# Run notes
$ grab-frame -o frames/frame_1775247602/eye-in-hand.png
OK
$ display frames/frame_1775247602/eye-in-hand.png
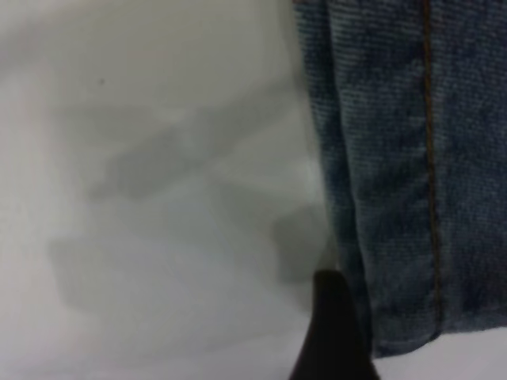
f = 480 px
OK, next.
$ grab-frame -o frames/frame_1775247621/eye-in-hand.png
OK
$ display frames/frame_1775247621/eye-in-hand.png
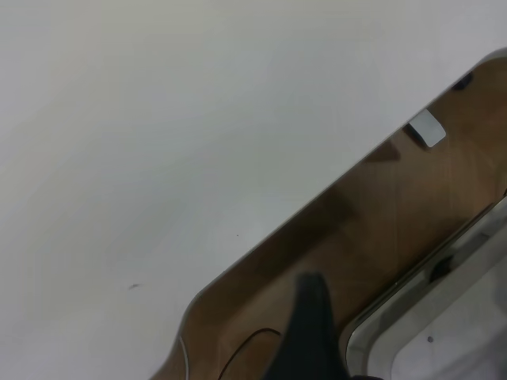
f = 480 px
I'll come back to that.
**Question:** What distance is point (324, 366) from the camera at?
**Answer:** The range from the camera to point (324, 366) is 84 mm.

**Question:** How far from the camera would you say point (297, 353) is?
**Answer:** Point (297, 353) has a depth from the camera of 89 mm.

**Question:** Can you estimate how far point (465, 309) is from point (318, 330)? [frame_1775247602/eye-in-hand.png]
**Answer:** The segment joining point (318, 330) and point (465, 309) has a length of 50 mm.

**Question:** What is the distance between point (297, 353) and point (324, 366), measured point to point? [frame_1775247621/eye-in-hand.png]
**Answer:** Point (324, 366) lies at a distance from point (297, 353) of about 6 mm.

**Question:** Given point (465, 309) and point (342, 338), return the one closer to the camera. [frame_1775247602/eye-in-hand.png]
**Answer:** Looking at point (465, 309) and point (342, 338), what sits nearer the lens is point (342, 338).

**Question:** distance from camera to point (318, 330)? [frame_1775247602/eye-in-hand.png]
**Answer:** The range from the camera to point (318, 330) is 97 mm.

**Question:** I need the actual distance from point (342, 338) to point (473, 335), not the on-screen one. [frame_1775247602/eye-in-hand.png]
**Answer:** The 3D distance between point (342, 338) and point (473, 335) comes to 59 mm.

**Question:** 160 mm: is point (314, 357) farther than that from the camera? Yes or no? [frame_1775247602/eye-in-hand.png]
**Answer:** No.

